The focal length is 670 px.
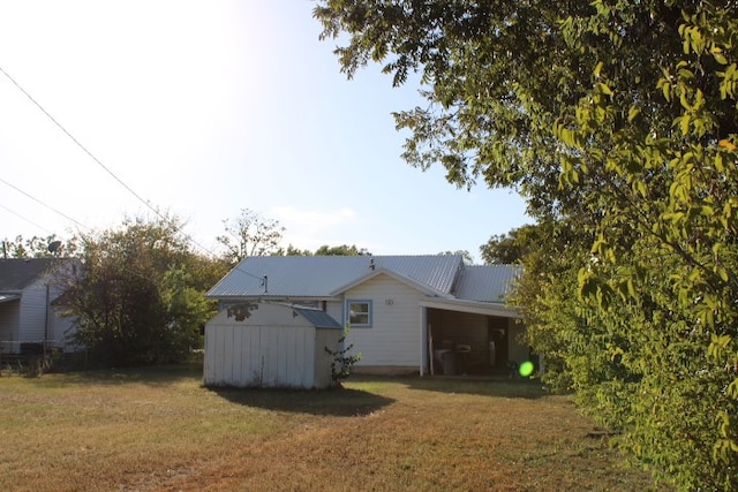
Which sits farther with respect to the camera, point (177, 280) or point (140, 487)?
point (177, 280)

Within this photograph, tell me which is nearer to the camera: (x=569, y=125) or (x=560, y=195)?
(x=569, y=125)

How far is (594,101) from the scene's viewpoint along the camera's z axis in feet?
9.01

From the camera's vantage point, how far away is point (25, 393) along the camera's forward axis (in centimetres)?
1608

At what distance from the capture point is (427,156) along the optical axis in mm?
10367

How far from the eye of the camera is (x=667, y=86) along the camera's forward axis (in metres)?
2.80

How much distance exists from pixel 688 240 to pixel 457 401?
1265 centimetres

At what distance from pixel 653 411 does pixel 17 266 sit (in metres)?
38.4

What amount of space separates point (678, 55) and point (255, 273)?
80.6 feet

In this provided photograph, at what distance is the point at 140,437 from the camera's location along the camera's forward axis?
987 cm

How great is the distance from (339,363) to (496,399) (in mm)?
4780

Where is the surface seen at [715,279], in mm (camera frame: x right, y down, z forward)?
(1508, 146, 2922)

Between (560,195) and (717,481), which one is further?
(560,195)

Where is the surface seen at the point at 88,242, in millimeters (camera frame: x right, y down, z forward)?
(-10960, -135, 26203)

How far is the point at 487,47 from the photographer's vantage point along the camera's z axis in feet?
23.7

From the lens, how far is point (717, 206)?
257 cm

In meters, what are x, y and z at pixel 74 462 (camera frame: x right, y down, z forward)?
(-3.55, 2.61, 8.08)

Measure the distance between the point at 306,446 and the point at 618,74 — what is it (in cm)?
639

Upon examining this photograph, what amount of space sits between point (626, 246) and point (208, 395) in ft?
42.7

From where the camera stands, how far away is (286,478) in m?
7.26

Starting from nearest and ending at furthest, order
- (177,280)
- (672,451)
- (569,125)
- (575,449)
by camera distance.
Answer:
(569,125) < (672,451) < (575,449) < (177,280)

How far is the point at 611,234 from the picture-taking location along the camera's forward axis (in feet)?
10.7

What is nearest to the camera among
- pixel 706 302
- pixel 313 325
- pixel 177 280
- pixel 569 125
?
pixel 706 302
